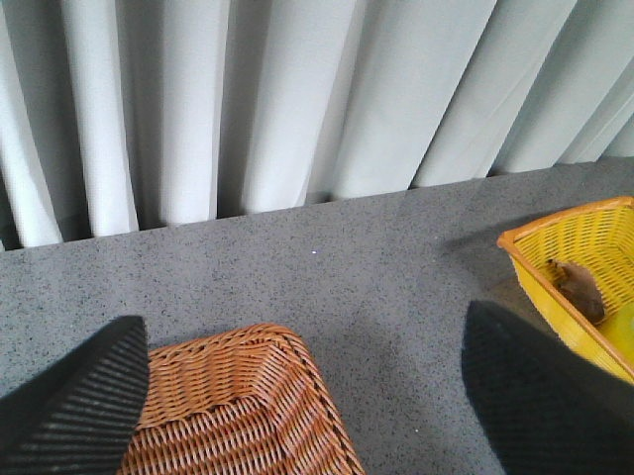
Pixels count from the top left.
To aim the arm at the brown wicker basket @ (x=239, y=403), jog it 6.5 cm left and 23.2 cm down.
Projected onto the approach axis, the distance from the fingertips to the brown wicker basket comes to 25.1 cm.
